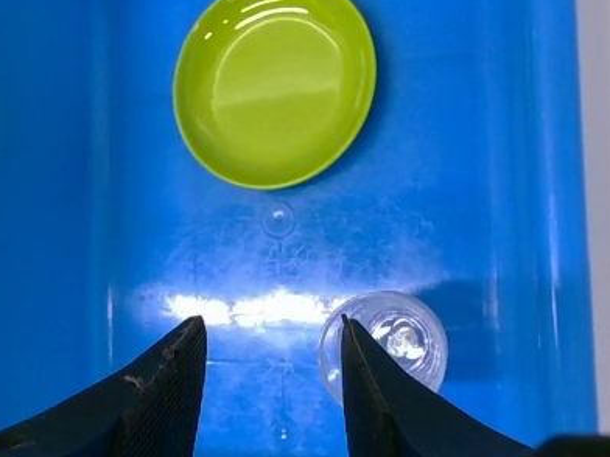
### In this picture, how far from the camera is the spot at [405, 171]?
approx. 16.2 in

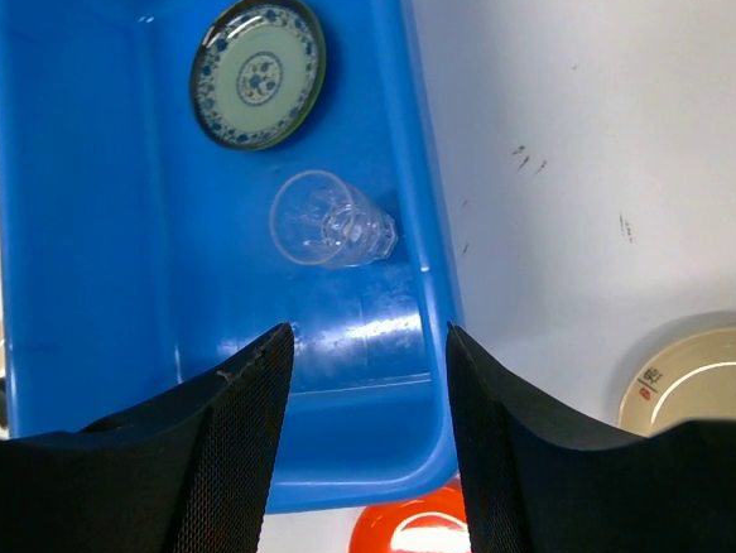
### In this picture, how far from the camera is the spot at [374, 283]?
approx. 16.9 in

